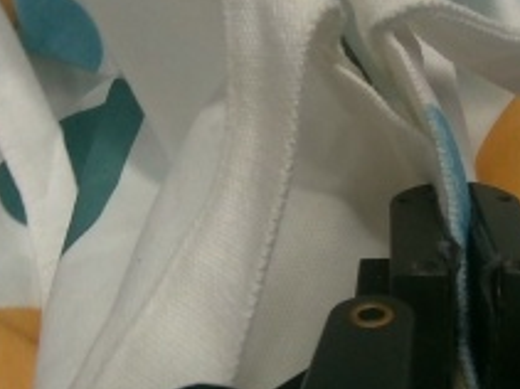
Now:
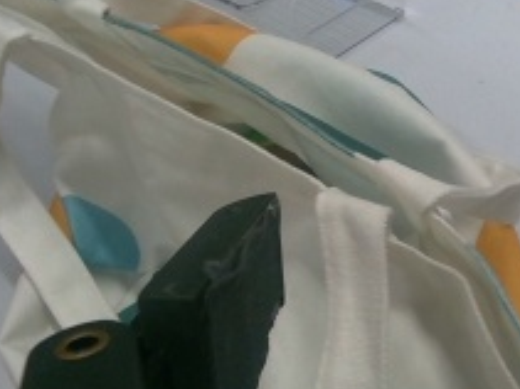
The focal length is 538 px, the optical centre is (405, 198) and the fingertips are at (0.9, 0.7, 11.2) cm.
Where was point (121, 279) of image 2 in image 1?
[66, 74]
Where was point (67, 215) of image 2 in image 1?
out of view
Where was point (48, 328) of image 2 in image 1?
out of view
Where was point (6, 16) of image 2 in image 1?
out of view
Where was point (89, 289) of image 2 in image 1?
[25, 76]
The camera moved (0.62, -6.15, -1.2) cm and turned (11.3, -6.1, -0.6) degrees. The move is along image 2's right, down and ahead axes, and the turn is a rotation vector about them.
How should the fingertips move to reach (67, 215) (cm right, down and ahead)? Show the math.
In image 1: out of view, so can't triangulate
Estimated depth ≈ 28.2 cm
Right of the camera ≈ -17.9 cm
Down from the camera ≈ 0.9 cm
Offset = (right, down, depth) - fingertips = (-17.9, 0.9, 28.2) - (0.9, 0.7, 11.2) = (-18.8, 0.2, 17.0) cm
Between the fingers? no
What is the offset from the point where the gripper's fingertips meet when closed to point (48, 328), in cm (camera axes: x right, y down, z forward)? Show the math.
In image 1: out of view, so can't triangulate
Estimated depth ≈ 25.4 cm
Right of the camera ≈ -17.1 cm
Down from the camera ≈ 6.2 cm
Offset = (right, down, depth) - fingertips = (-17.1, 6.2, 25.4) - (0.9, 0.7, 11.2) = (-18.0, 5.5, 14.2) cm
Between the fingers? no
